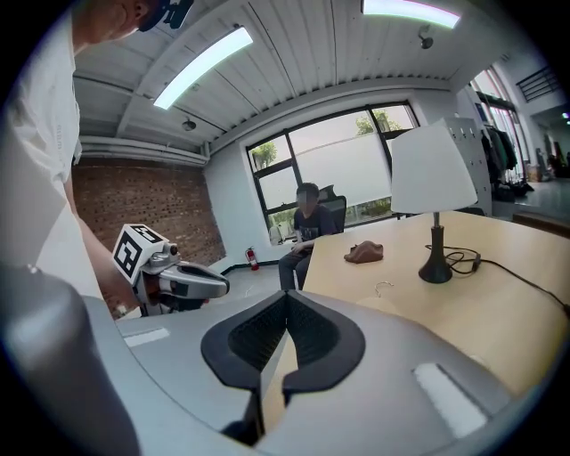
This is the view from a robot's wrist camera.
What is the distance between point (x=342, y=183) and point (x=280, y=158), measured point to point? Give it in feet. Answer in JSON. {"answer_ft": 4.3}
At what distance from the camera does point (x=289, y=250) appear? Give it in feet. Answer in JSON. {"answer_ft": 8.4}
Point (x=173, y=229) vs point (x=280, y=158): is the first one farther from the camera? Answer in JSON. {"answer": false}
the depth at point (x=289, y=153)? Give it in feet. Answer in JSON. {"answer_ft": 8.1}
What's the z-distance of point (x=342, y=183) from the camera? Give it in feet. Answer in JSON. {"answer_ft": 7.7}
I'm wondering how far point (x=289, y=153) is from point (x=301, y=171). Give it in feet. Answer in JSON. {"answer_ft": 1.5}
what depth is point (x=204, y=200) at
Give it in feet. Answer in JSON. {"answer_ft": 8.8}
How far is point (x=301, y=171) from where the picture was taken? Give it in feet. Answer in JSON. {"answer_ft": 8.2}
